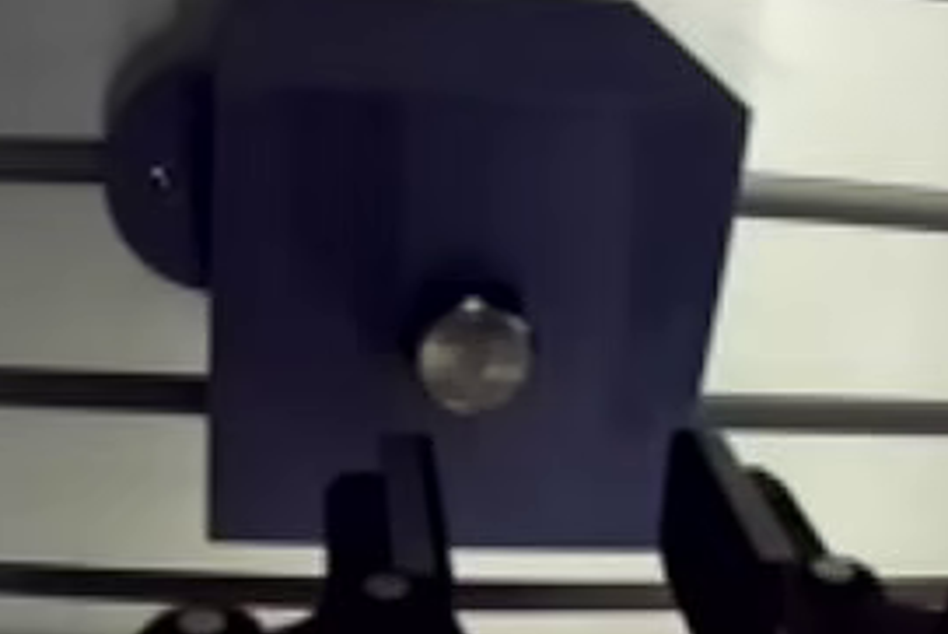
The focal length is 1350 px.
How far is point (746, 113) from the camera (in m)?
0.180
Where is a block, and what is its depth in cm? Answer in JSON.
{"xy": [470, 138], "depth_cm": 17.9}
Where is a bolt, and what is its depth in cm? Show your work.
Location: (477, 348)
Edges: (432, 401), (516, 316)
Size in pixels = sqrt((516 - 432)^2 + (401 - 316)^2) = 120 px
True size: about 1.7 cm
Depth = focal length * true size / size in pixels = 1350 * 1.7 / 120 = 19.1 cm
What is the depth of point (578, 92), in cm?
17.9
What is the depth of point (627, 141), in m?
0.179
